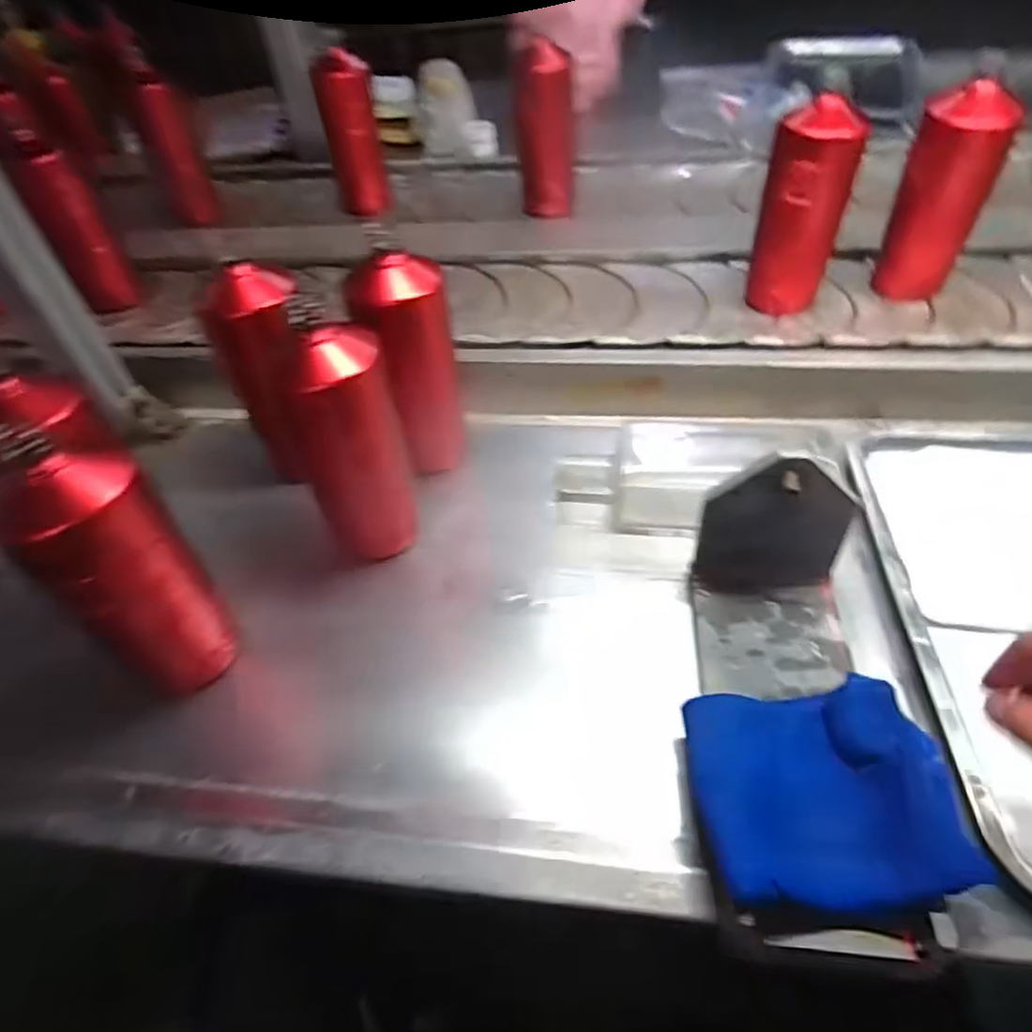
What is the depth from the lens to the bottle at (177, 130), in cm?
95.4
